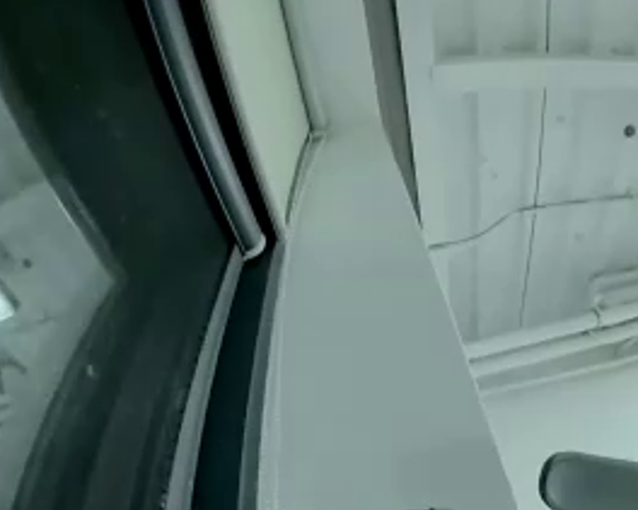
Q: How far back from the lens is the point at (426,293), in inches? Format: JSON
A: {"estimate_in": 18.3}
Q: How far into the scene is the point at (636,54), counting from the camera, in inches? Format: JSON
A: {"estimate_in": 47.0}
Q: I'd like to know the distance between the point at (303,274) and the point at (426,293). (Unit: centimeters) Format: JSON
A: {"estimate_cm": 20.2}
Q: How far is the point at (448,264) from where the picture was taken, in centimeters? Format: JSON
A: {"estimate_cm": 177.7}
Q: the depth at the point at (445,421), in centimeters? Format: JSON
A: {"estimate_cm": 31.2}
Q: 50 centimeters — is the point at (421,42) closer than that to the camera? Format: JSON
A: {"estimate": false}
